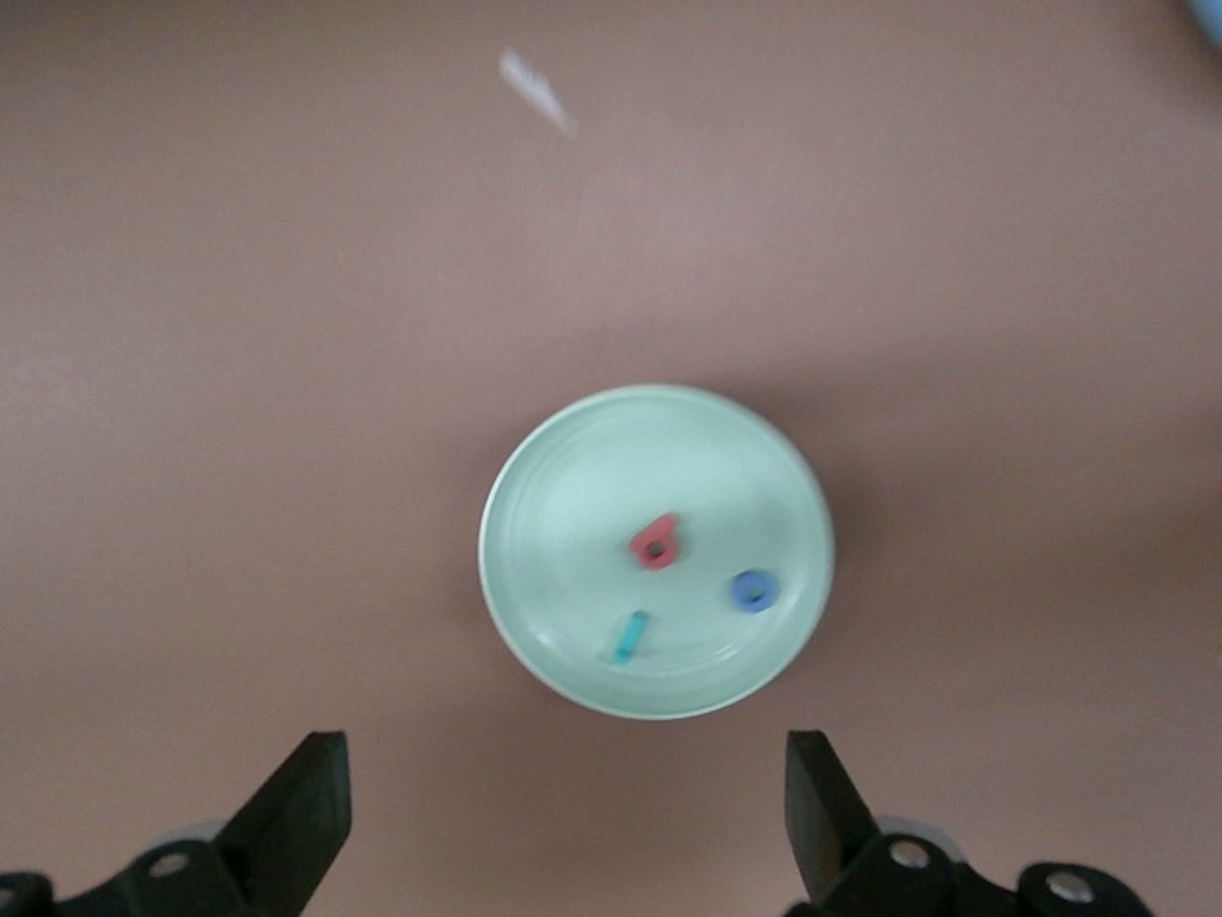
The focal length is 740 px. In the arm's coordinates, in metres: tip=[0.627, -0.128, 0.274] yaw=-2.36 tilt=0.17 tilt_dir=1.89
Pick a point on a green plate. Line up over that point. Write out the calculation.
Green plate: at (554, 476)
Going straight down, the gripper lands at: (634, 464)
Gap right in the image ~ -0.046 m
Gap up in the image ~ -0.007 m
Image right, in the arm's axes = (cos(yaw), sin(yaw)) = (cos(-2.36), sin(-2.36)) = (-0.710, -0.704)
Image up, in the arm's axes = (-sin(yaw), cos(yaw)) = (0.704, -0.710)
Move = gap right * image right + gap up * image up = -0.046 * (-0.710, -0.704) + (-0.007) * (0.704, -0.710) = (0.028, 0.037) m
Target = tip + move = (0.627, -0.128) + (0.028, 0.037) = (0.655, -0.091) m
Distance to move = sqrt(0.028**2 + 0.037**2) = 0.046 m
Lined up already (within 0.02 m)? 0.046 >= 0.02, so no
